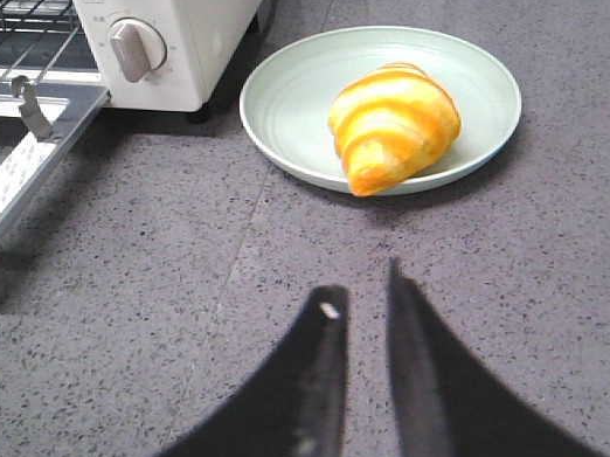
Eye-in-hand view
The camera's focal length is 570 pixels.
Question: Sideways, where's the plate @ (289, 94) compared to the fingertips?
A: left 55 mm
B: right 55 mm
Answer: A: left 55 mm

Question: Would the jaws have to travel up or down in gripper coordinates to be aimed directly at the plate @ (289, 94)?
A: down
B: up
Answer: A: down

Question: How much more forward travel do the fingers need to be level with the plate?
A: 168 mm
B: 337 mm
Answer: B: 337 mm

